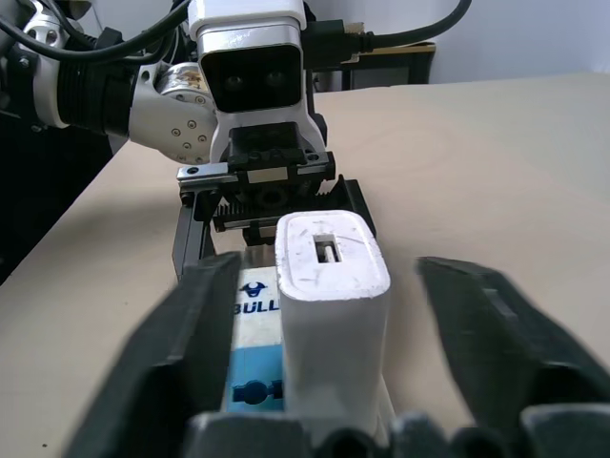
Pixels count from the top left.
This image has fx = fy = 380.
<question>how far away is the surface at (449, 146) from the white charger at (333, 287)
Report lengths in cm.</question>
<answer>37.0 cm</answer>
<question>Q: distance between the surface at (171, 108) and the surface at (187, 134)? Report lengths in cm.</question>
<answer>1.9 cm</answer>
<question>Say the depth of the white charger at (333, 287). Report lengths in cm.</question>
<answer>8.1 cm</answer>
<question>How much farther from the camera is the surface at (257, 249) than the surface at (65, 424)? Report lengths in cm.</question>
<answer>6.6 cm</answer>
